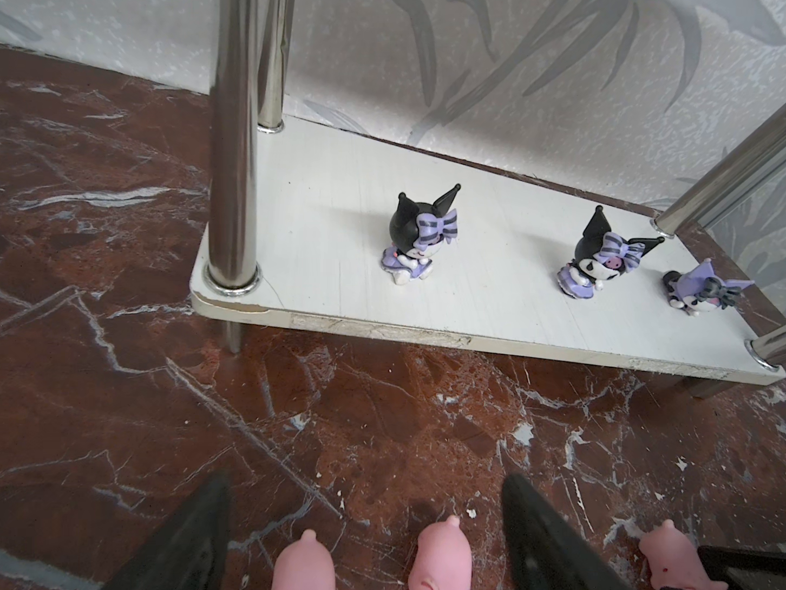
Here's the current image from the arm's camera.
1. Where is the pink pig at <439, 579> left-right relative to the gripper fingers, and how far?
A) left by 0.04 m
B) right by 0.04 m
B
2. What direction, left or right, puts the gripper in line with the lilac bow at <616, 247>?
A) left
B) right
B
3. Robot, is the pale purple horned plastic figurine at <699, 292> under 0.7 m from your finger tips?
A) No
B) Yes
B
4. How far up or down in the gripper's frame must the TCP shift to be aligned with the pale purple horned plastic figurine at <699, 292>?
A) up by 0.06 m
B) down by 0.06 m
B
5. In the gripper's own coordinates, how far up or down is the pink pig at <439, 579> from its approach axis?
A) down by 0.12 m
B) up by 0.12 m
A
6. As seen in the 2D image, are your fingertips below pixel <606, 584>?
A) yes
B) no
B
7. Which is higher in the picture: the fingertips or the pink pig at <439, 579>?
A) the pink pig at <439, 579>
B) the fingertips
B
